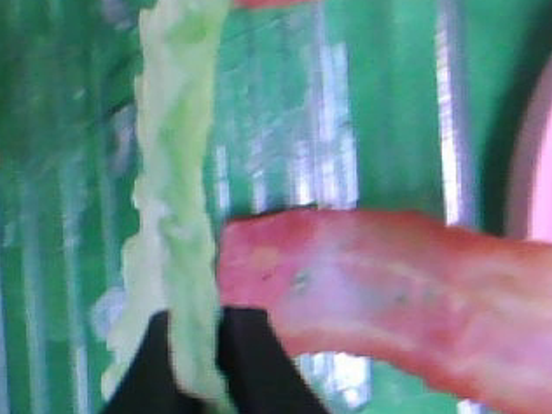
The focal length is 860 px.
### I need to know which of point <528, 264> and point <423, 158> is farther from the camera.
Out of point <528, 264> and point <423, 158>, the one further from the camera is point <423, 158>.

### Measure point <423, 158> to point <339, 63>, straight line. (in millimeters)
The Euclidean distance from point <423, 158> to point <339, 63> measures 41 millimetres.

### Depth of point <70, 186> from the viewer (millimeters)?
The z-distance from the camera to point <70, 186> is 233 millimetres.

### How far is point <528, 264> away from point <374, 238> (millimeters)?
The estimated distance from point <374, 238> to point <528, 264> is 54 millimetres.

